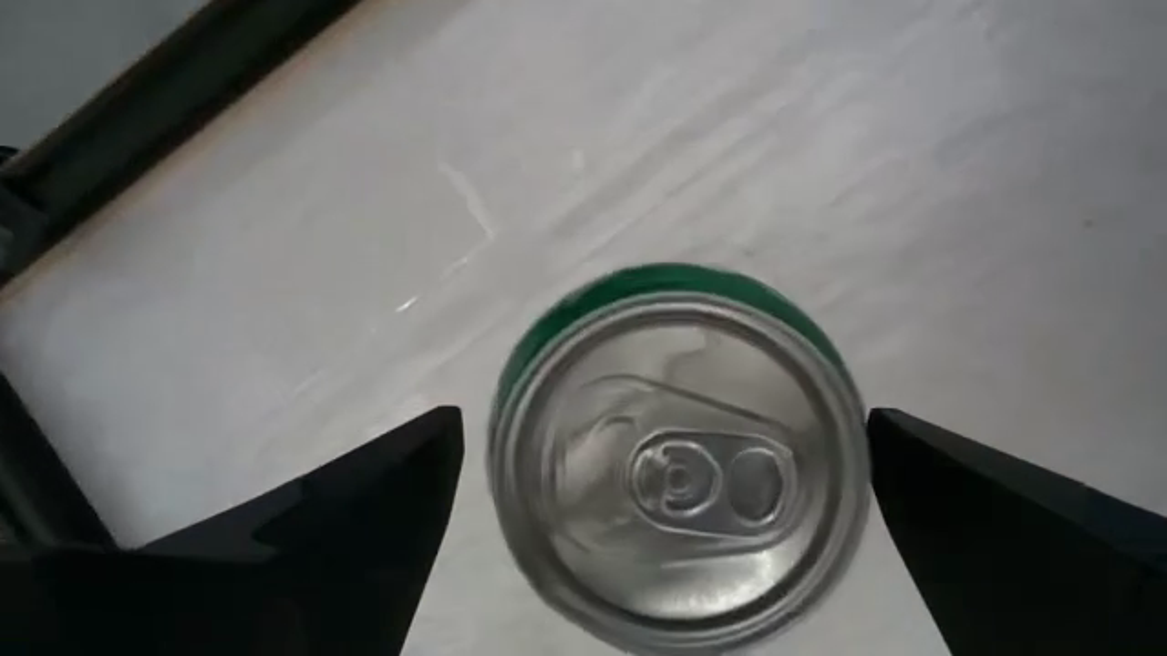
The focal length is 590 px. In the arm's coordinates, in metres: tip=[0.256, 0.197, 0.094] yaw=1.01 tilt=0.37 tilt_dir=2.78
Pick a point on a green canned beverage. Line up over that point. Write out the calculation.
Green canned beverage: pixel (679, 454)
Spot straight below the gripper: (643, 436)
Error right in the picture ~ 0.004 m
Error up in the picture ~ 0.000 m
Picture right, in the arm's axes = (cos(yaw), sin(yaw)) = (cos(1.01), sin(1.01)) = (0.532, 0.847)
Picture up, in the arm's axes = (-sin(yaw), cos(yaw)) = (-0.847, 0.532)
Move = error right * picture right + error up * picture up = 0.004 * (0.532, 0.847) + 0.000 * (-0.847, 0.532) = (0.002, 0.003) m
Target = tip + move = (0.256, 0.197) + (0.002, 0.003) = (0.258, 0.200) m
Distance to move = sqrt(0.002**2 + 0.003**2) = 0.004 m
Already lined up (within 0.02 m)? 0.004 < 0.02, so yes
